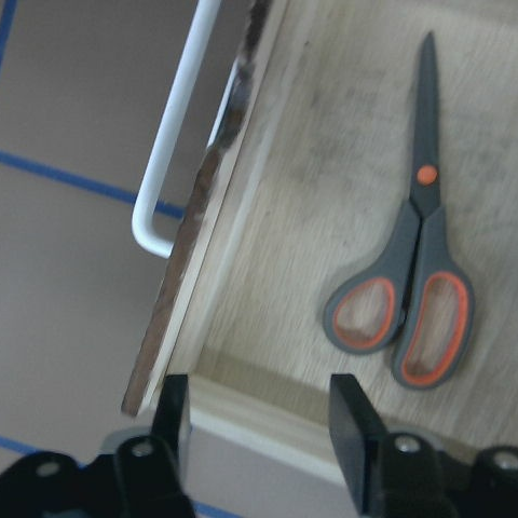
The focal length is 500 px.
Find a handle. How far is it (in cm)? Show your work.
Location: (431, 345)
Endpoints: (411, 294), (473, 307)
Size in the image = sqrt((473 - 411)^2 + (307 - 294)^2) = 63 px
True size ≈ 3.3 cm
Distance = focal length * true size / size in the image = 500 * 3.3 / 63 = 26.2 cm
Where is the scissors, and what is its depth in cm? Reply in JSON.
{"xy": [412, 297], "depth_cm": 27.0}
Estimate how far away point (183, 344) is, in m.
0.274
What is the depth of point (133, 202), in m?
0.419
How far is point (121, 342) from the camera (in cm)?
42.4
